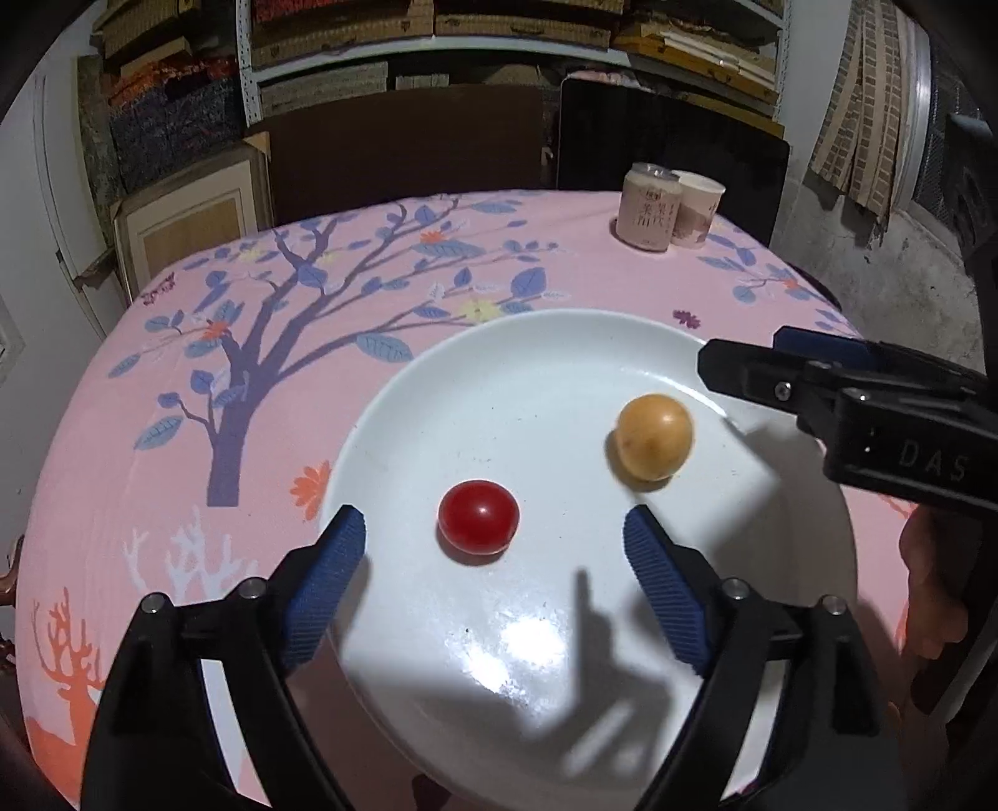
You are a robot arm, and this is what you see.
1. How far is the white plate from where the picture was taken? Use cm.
12.1 centimetres
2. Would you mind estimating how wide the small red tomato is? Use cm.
3.0 centimetres
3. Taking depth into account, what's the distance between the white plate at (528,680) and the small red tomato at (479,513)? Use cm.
7.1 centimetres
